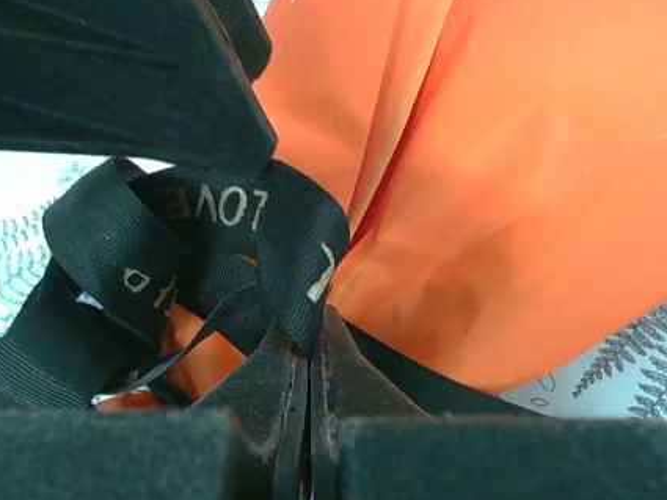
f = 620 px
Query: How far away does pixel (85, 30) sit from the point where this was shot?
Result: 11.2 cm
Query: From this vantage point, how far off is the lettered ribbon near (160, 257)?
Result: 15.7 cm
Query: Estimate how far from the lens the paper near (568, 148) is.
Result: 15.6 cm
